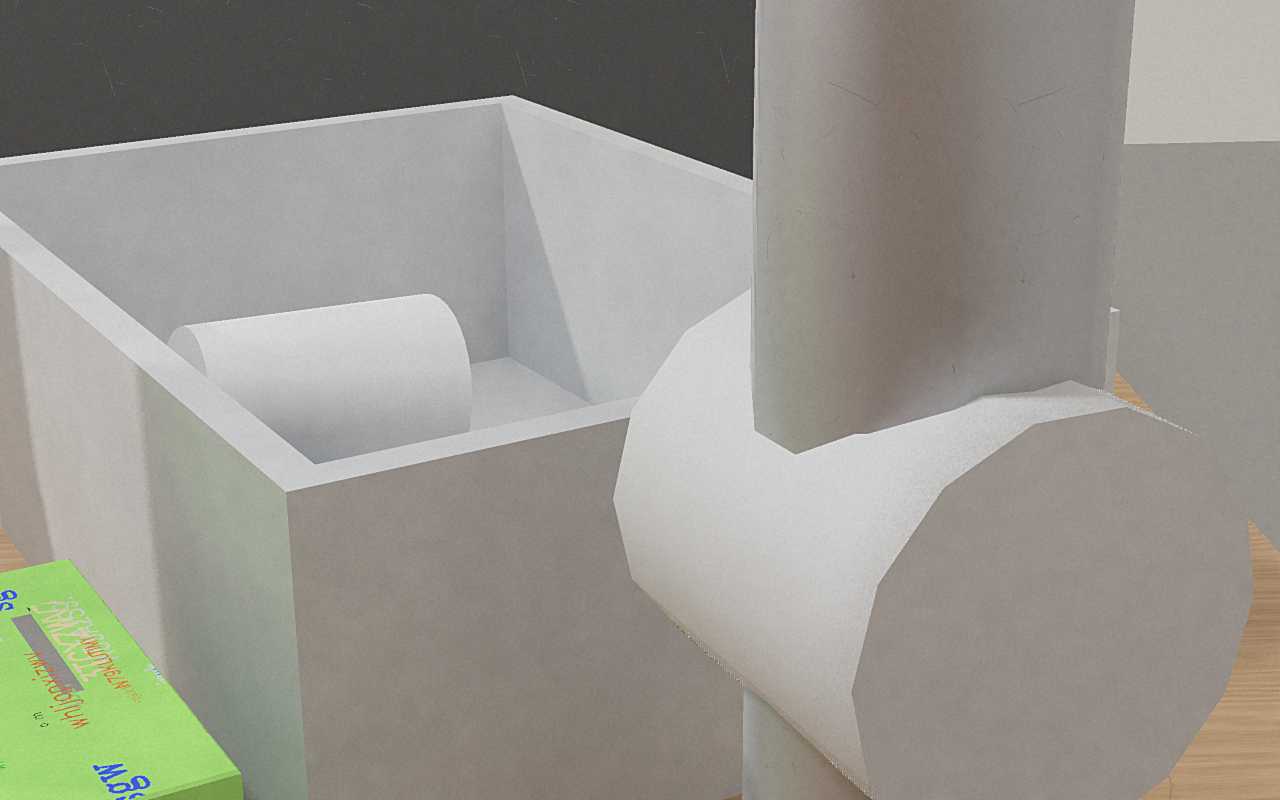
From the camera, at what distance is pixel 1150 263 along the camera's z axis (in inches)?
166.97

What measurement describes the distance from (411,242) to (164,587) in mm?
334

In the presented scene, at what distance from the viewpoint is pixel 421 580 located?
0.490 metres

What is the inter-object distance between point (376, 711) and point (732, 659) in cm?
12.3

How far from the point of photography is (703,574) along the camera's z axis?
405 millimetres

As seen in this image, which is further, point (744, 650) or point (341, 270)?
point (341, 270)

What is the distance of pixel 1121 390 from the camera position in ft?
2.889

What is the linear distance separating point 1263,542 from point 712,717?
0.271 m

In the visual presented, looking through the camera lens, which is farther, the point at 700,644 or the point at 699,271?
the point at 699,271

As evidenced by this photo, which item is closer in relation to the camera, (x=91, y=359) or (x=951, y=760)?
(x=951, y=760)

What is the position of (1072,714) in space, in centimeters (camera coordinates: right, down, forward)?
(8.2, 6.0, 38.2)

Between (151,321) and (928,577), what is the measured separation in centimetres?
53.6

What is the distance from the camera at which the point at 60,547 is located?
0.670m

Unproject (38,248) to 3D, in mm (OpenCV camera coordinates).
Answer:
(-198, -50, 662)

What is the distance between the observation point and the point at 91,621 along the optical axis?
0.501 meters

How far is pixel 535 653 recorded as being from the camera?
1.689ft

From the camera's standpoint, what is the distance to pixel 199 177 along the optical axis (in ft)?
2.685
